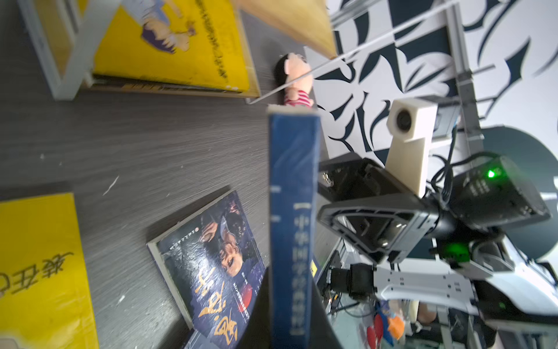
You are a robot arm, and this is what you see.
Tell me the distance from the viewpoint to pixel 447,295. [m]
0.417 m.
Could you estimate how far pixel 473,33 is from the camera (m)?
0.559 m.
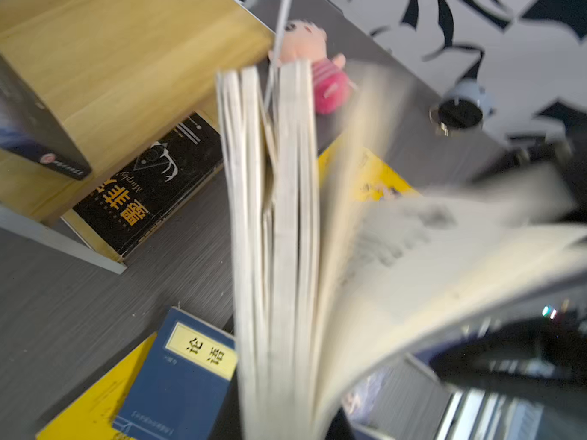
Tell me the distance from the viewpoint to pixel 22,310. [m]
0.347 m.
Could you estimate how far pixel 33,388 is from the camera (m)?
0.331 m.
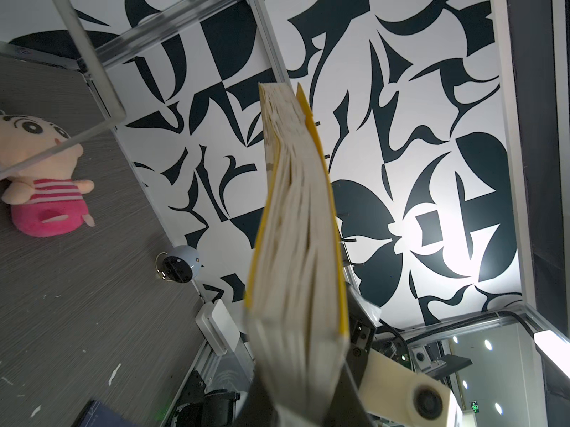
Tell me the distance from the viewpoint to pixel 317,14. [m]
0.534 m.
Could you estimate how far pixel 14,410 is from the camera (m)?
0.343 m.
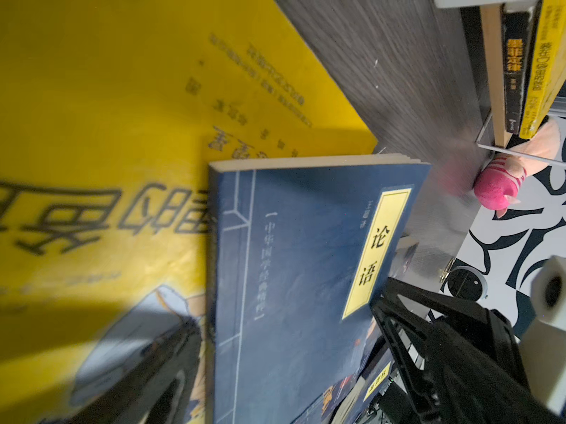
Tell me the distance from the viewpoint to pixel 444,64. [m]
0.173 m.
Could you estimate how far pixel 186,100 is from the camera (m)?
0.063 m.
